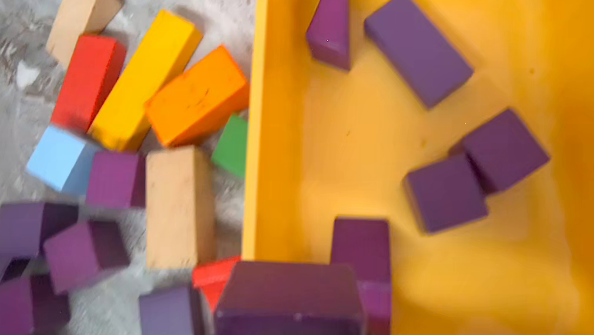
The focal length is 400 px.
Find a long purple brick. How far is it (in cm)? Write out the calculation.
Location: (421, 53)
Opposite edges: (382, 6), (453, 92)
Size in the image = √((453 − 382)² + (92 − 6)²) = 112 px
Physical size ≈ 6.0 cm
Depth = focal length × physical size ÷ size in the image = 400 × 6.0 ÷ 112 = 21.4 cm
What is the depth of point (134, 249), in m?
0.25
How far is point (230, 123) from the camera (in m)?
0.23
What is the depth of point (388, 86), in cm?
23.4
